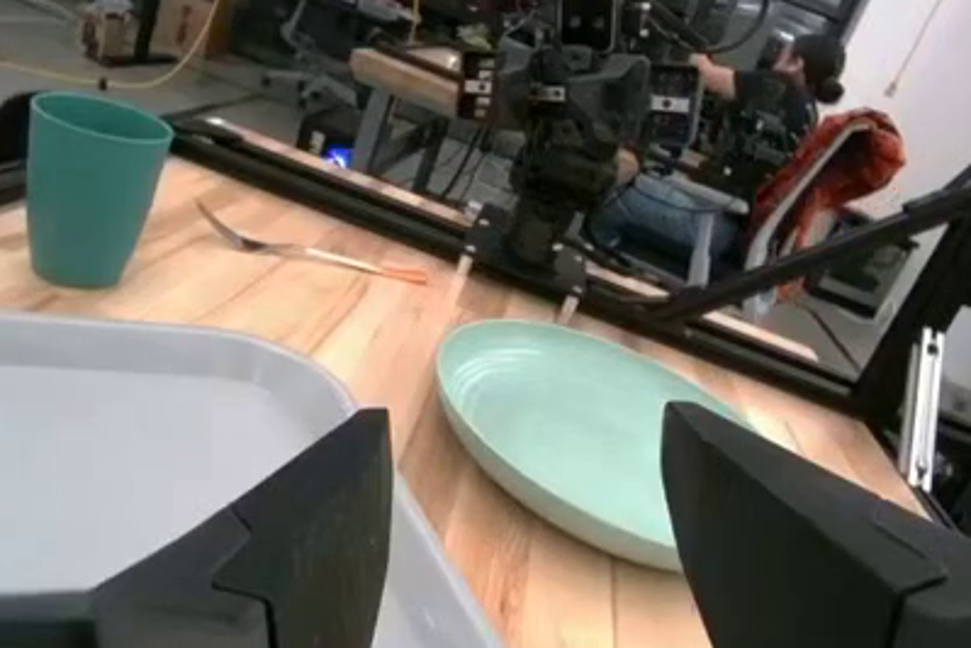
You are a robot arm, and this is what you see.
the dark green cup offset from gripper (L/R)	210 mm to the left
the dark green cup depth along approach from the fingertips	344 mm
